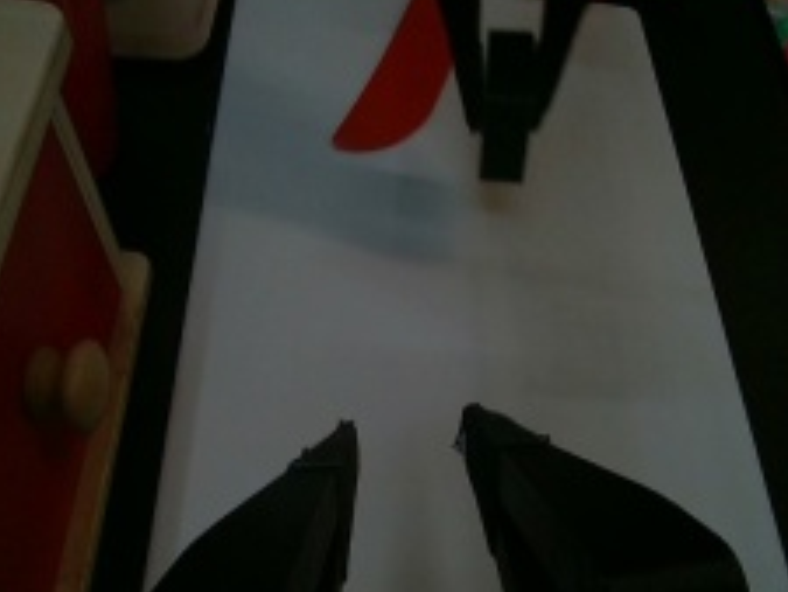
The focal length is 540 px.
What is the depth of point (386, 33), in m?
0.336
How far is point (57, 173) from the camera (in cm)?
17.9
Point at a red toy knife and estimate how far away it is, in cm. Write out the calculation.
Position in the image: (390, 82)
Edge pixels: (378, 61), (440, 95)
Size in pixels = √((440 - 378)² + (95 - 61)²) = 71 px
Physical size ≈ 4.0 cm
Distance from the camera = focal length × physical size / size in pixels = 540 × 4.0 / 71 = 30.4 cm
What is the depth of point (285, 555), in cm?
8.3
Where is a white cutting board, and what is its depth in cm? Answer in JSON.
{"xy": [408, 303], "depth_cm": 26.8}
